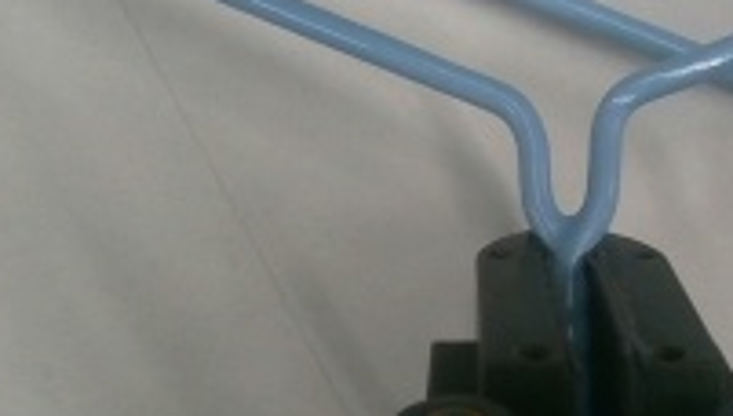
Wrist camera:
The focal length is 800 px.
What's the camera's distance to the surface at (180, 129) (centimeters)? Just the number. 14.5
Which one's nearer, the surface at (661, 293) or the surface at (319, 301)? surface at (661, 293)
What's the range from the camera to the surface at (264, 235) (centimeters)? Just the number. 14.1
